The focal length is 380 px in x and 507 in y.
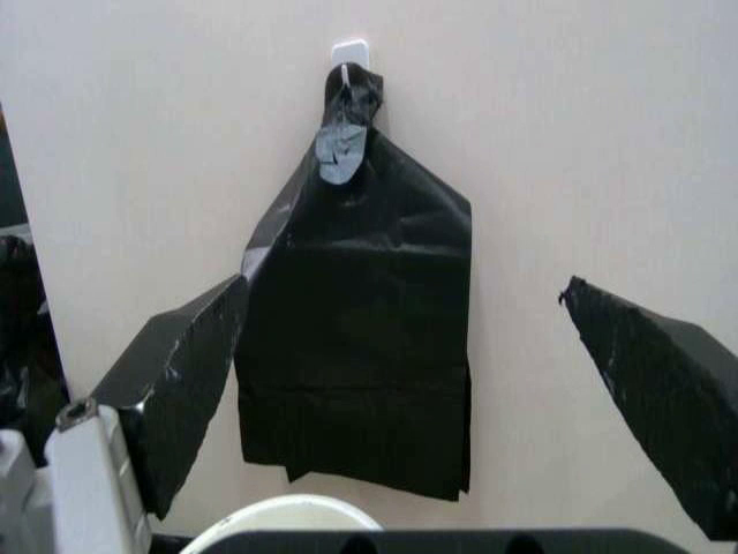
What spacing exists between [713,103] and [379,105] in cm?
36.7

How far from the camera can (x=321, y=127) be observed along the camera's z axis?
46.3cm

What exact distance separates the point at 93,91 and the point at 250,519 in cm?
53.2

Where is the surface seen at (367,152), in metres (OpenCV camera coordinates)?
(0.003, -0.111, 0.445)

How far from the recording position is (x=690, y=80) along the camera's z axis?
0.407m

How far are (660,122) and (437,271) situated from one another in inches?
11.11

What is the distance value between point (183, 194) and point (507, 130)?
1.536 feet

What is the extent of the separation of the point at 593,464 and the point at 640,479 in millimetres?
59

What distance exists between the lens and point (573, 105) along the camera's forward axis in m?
0.438

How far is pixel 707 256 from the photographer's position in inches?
17.00

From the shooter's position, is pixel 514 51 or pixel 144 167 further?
pixel 144 167

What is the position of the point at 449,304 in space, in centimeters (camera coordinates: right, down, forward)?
(9.6, 2.2, 42.8)

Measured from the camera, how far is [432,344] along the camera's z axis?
1.449ft

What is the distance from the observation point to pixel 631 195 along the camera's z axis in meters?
0.439

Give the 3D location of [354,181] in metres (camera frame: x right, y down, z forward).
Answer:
(-0.012, -0.086, 0.449)

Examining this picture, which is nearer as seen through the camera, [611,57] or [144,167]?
[611,57]

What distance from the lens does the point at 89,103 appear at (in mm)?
580

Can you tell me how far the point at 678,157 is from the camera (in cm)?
42.2

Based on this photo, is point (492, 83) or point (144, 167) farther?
point (144, 167)

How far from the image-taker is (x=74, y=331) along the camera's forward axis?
0.668 meters

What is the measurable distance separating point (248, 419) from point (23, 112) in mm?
534
